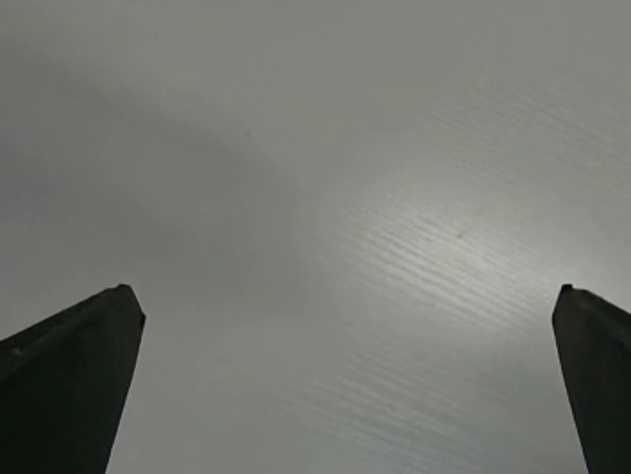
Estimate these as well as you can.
At what distance from the camera does the spot at (528,278) appear (centimeters)? No need to be exact.
Close to 36cm.
Estimate depth: the spot at (435,312). I need it in centimeters. No need to be exact.
That's 36cm.
Depth estimate for the spot at (185,74), please. I need it in centimeters. No need to be exact.
It's 34cm away.
